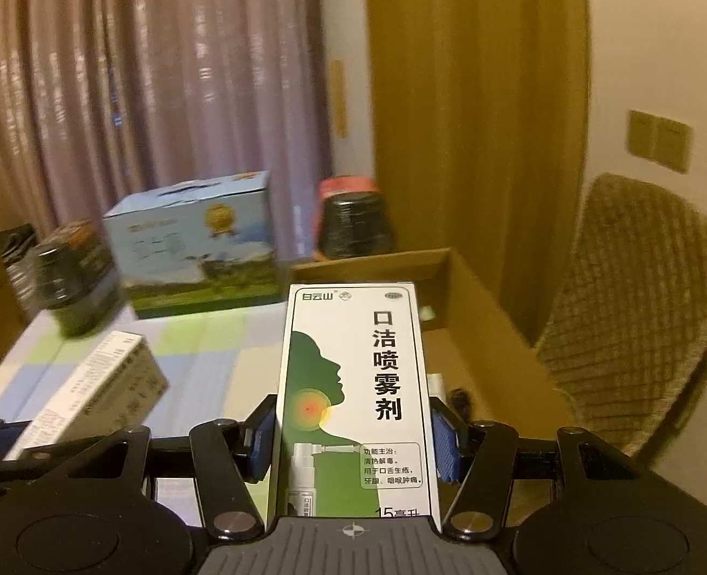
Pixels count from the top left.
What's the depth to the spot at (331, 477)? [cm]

11.1 centimeters

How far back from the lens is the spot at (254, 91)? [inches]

54.7 inches

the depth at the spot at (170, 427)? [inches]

17.7 inches

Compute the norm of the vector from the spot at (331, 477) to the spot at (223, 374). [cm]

46.5 centimeters

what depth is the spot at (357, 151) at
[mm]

929 millimeters

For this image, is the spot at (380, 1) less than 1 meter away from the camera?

yes

